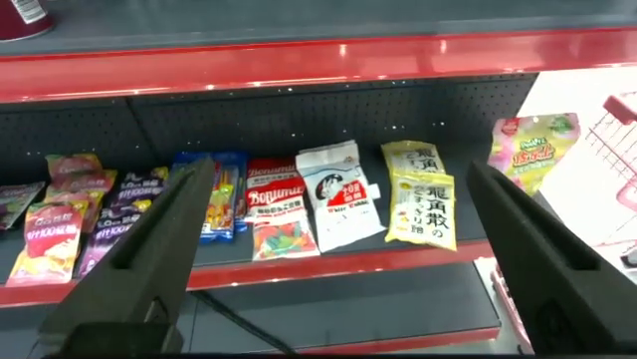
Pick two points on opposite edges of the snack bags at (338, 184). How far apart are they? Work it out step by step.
Physical size ~ 21.8 cm
Edge pixels: (328, 145), (353, 242)
Size in the image = sqrt((353 - 328)**2 + (242 - 145)**2) = 100 px
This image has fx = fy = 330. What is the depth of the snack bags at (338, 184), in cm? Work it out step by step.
Depth = focal length * physical size / size in the image = 330 * 21.8 / 100 = 71.9 cm
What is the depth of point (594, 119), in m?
0.700
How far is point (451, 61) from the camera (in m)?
0.326
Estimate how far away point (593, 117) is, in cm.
70.2
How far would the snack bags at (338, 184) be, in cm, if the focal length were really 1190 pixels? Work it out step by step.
Depth = focal length * physical size / size in the image = 1190 * 21.8 / 100 = 259.4 cm
